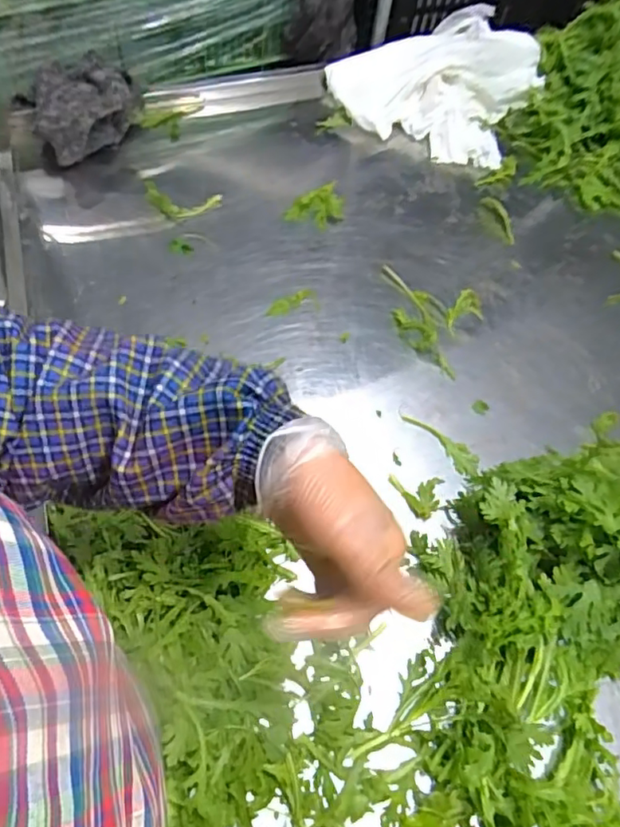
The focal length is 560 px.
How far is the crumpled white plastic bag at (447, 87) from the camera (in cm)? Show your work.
Edge pixels: (324, 79), (543, 79)
Real span: about 30.5 cm
Span in pixels = 543 - 324 = 219 px
Depth = focal length * real span / span in pixels = 560 * 30.5 / 219 = 78.0 cm
